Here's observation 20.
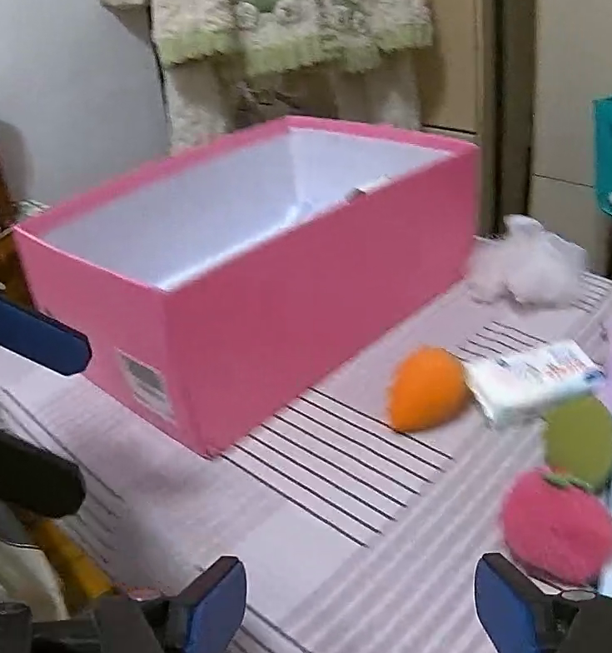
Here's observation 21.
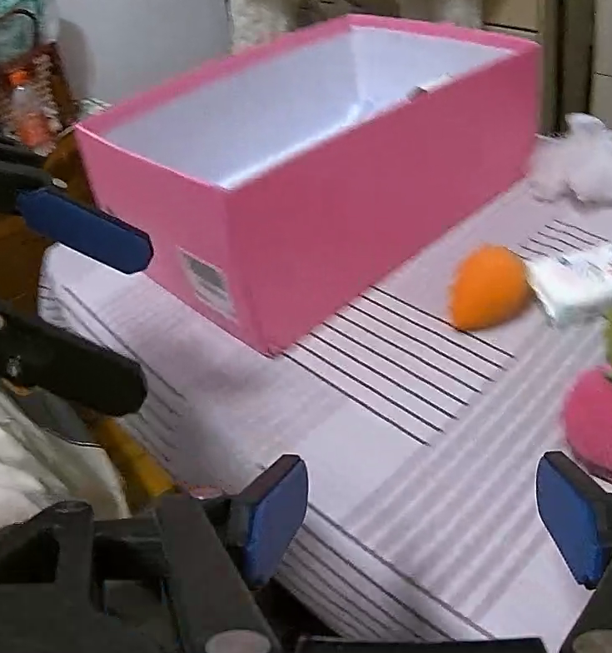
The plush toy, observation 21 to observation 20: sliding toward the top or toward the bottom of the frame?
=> toward the bottom
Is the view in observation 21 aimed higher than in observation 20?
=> no
